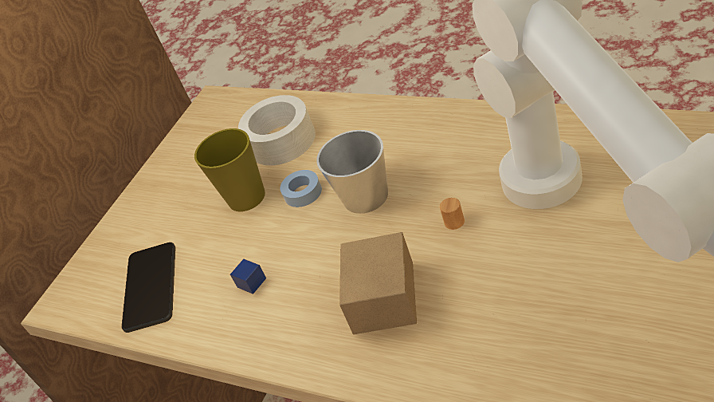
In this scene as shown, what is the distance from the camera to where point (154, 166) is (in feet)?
4.482

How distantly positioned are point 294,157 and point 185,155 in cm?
20.0

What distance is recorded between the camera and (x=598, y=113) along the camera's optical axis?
2.569 ft

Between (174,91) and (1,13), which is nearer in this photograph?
(1,13)

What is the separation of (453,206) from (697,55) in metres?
1.528

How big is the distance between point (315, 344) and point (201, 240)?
280mm

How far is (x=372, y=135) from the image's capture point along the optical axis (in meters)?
1.143

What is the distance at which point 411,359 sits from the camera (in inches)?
38.14

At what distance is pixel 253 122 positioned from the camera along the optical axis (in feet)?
4.314

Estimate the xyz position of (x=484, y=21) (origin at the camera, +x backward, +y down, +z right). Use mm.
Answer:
(-910, -191, 136)

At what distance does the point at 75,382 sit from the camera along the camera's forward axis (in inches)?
54.36

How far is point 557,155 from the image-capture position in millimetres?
1052

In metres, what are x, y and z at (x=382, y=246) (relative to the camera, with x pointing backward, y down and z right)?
(-1.024, 0.054, 0.030)

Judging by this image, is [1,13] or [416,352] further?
[1,13]

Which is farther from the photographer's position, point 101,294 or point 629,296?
point 101,294

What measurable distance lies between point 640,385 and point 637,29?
1.808 m

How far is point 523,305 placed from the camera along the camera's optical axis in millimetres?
980
